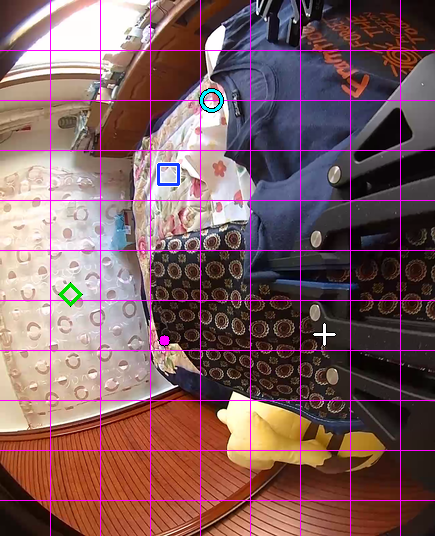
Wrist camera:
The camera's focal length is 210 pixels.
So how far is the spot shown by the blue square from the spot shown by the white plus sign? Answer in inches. Approximately 37.3 inches.
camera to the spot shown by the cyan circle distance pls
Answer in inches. Approximately 23.1 inches.
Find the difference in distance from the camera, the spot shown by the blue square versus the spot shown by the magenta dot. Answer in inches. Approximately 24.9 inches.
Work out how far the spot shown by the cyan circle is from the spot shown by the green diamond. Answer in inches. Approximately 63.7 inches.
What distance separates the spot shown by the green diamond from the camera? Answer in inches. Approximately 51.9 inches.
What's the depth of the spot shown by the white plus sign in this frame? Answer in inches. Approximately 2.8 inches.
